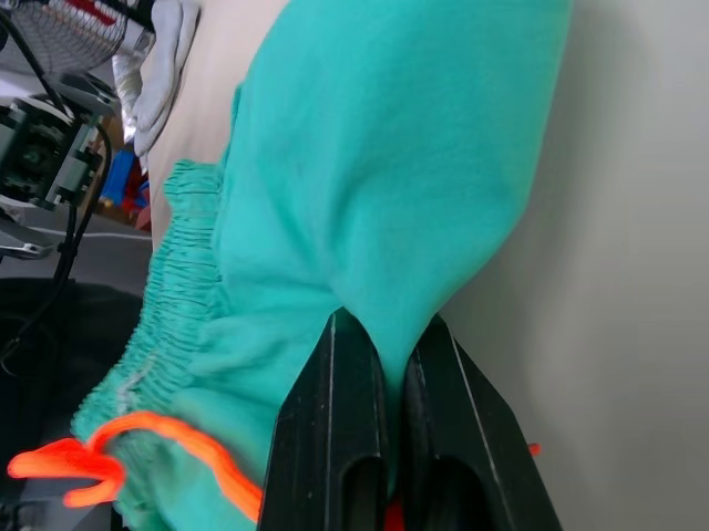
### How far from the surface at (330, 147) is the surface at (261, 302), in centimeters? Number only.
6

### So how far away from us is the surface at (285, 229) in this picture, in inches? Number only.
4

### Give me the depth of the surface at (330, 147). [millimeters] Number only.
77

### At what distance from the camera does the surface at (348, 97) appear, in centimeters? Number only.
7

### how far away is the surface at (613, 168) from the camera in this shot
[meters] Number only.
0.09

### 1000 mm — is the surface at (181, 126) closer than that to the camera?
Yes.

